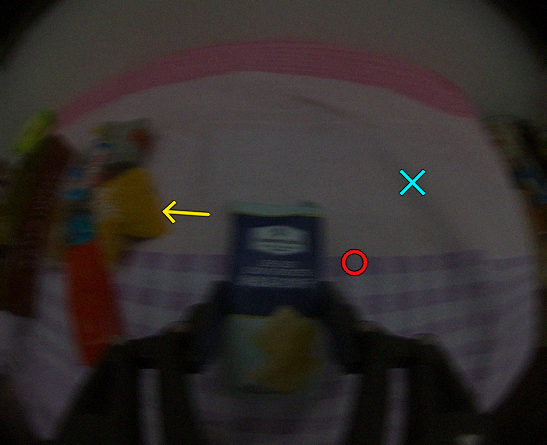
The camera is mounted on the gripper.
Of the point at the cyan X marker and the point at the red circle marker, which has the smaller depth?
the point at the red circle marker
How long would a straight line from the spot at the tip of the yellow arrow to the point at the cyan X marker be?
around 0.207 m
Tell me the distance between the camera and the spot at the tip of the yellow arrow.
around 0.145 m
